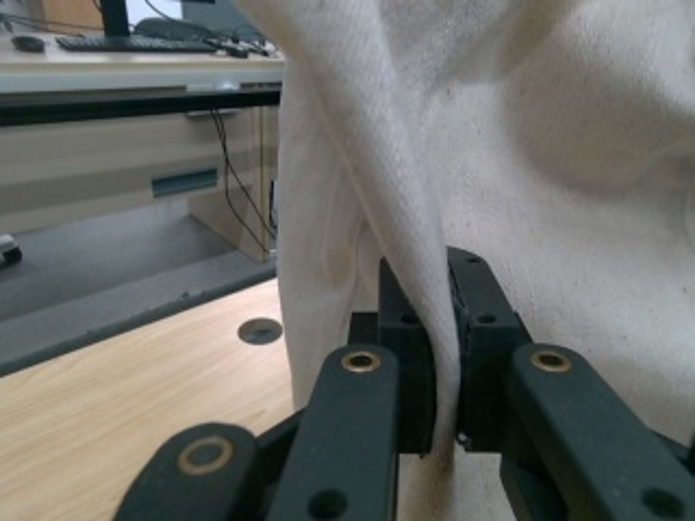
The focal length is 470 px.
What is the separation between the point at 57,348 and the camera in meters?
1.401

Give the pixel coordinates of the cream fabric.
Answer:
(572, 172)

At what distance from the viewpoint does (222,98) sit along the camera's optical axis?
126.5 centimetres

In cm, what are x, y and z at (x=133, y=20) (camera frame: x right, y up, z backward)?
(-87.6, 98.9, -199.6)

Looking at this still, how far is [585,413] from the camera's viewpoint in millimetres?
57

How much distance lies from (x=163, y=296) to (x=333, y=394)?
5.625 feet

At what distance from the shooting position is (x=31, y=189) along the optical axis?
1.301 meters

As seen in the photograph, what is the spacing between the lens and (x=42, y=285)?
167.0 cm

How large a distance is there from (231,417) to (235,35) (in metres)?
1.998

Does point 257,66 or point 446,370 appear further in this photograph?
point 257,66

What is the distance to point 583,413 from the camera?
0.188 feet

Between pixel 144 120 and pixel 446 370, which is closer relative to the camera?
pixel 446 370

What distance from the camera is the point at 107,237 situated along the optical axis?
6.588 ft

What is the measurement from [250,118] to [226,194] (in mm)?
300

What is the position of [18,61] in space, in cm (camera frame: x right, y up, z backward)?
(-77.3, 46.9, -116.2)

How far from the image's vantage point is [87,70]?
1.211m

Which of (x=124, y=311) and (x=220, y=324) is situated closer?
(x=220, y=324)

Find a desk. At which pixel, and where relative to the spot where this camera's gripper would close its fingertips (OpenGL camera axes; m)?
(51, 77), offset (-0.715, 0.441, -1.046)

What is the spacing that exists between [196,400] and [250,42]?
71.74 inches
